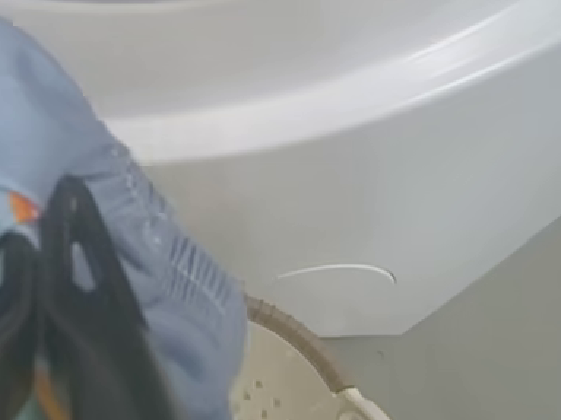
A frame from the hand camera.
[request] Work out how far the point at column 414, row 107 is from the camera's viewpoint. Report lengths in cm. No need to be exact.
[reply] I'd estimate 31 centimetres.
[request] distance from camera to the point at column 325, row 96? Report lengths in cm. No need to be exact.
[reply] About 30 centimetres.
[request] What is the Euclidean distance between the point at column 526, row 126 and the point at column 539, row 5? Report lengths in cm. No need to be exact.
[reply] Roughly 7 centimetres.
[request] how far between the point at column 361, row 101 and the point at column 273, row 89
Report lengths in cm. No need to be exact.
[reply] About 3 centimetres.
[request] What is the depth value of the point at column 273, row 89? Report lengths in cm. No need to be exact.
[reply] Maybe 30 centimetres.
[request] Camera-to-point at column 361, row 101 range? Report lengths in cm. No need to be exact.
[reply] Maybe 31 centimetres.
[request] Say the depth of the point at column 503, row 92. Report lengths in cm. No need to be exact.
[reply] It's about 32 centimetres away.
